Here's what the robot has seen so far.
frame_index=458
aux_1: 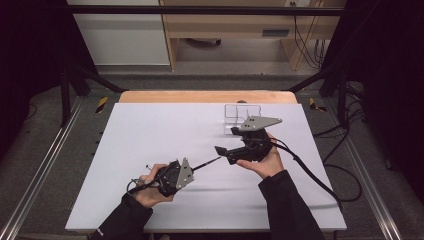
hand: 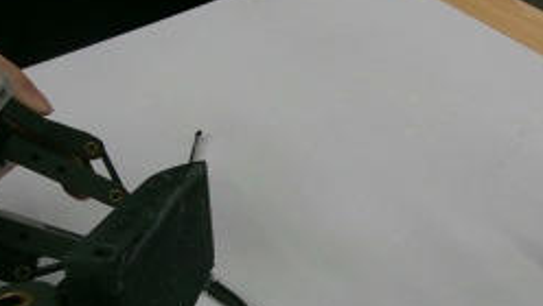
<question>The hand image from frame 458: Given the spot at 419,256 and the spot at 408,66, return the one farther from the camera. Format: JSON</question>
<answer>{"value": "spot at 408,66"}</answer>
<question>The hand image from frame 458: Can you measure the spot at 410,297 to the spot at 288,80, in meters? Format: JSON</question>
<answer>{"value_m": 0.235}</answer>
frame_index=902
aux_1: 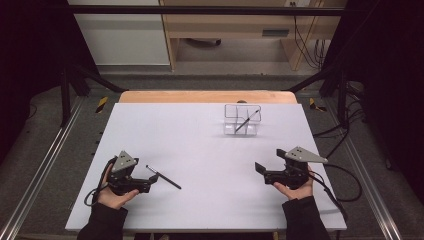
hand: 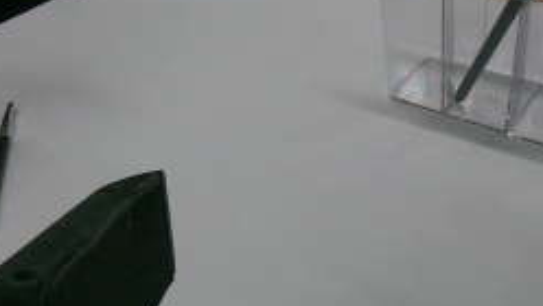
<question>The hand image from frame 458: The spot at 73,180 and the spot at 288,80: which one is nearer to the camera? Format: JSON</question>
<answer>{"value": "spot at 73,180"}</answer>
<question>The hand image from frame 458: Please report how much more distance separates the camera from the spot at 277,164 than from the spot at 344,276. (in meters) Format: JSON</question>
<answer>{"value_m": 0.075}</answer>
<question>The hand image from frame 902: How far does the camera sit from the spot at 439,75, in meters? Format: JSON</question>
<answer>{"value_m": 0.272}</answer>
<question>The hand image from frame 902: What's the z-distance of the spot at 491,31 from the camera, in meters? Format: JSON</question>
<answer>{"value_m": 0.230}</answer>
